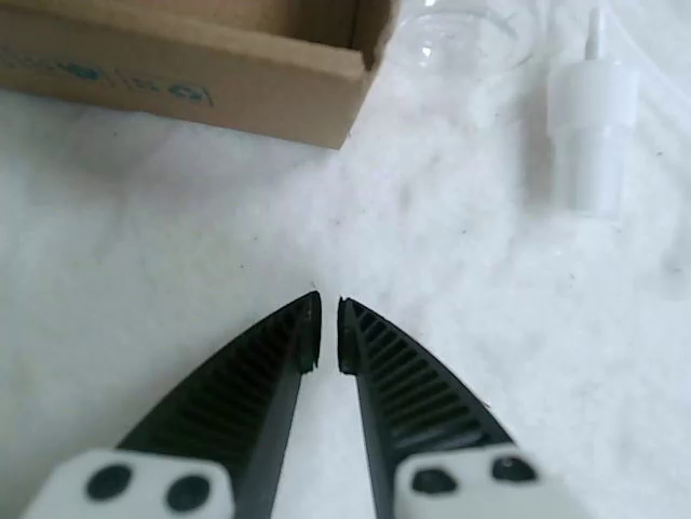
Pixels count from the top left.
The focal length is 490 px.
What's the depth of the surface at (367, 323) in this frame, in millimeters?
Estimated at 125 millimeters.
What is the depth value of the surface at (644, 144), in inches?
About 6.2 inches.
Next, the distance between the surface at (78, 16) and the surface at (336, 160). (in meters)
Roughly 0.075 meters in a straight line.
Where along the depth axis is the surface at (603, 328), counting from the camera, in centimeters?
It's 15.3 centimeters away.
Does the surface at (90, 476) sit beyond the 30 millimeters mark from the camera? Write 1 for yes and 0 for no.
1
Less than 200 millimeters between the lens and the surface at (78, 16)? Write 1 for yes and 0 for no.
1
